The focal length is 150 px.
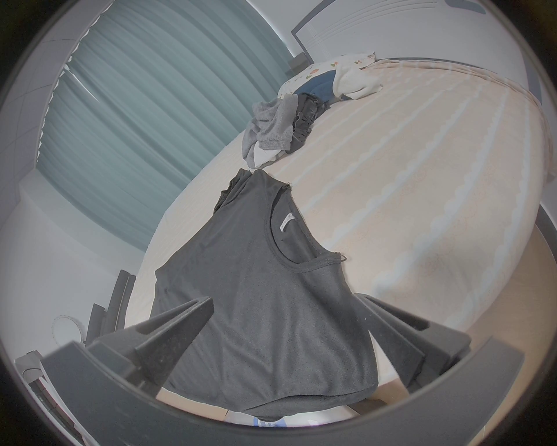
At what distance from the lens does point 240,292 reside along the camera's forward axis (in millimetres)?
212

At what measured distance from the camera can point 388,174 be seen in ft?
0.57

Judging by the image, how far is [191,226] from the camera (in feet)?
1.73

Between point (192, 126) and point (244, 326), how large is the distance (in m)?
1.70

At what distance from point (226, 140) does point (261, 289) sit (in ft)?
5.29

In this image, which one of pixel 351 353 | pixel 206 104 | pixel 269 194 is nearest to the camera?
pixel 351 353

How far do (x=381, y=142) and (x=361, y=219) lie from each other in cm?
16.2

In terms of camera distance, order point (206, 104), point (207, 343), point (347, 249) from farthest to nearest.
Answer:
point (206, 104), point (207, 343), point (347, 249)

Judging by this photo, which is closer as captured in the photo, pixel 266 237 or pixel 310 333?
pixel 310 333

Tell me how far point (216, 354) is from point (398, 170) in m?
0.37

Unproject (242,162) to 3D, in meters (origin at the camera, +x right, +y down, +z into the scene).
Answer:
(-0.144, -0.243, 0.570)

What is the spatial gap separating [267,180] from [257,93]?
4.727 feet

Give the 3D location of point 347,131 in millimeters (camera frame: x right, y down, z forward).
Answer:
(153, -201, 281)

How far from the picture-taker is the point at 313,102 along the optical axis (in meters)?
0.40

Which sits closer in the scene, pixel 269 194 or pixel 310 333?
pixel 310 333

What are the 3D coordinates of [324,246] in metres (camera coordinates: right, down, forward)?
(0.058, 0.029, 0.182)

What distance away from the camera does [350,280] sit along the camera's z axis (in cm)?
14.1

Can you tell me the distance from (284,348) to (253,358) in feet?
0.14

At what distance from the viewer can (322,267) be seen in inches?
6.21

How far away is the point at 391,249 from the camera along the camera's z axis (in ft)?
0.43

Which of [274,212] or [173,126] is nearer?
[274,212]

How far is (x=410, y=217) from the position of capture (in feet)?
0.43

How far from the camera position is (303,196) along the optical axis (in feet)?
0.83
